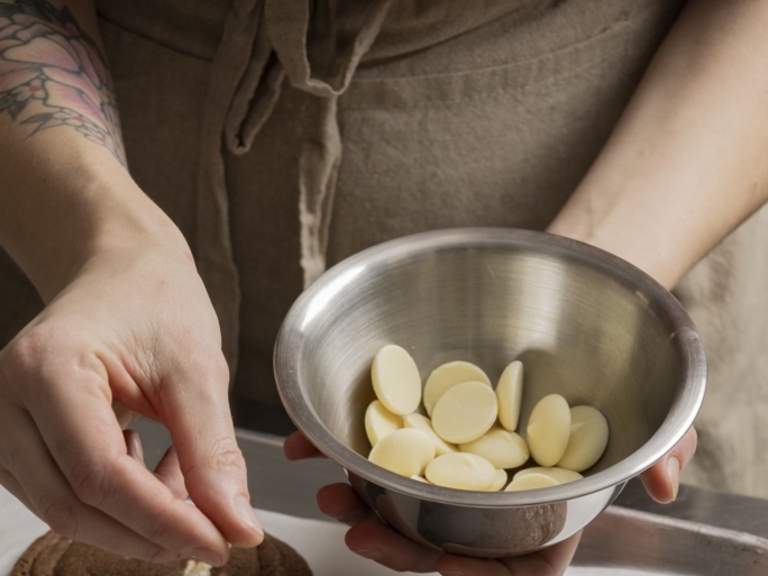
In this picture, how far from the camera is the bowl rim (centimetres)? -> Approximately 62.4 centimeters.
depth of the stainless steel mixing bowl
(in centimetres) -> Approximately 63.3 centimeters.
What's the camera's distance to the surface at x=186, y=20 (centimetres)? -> Approximately 69.3 centimeters.
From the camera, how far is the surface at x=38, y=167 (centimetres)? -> Approximately 62.2 centimeters.
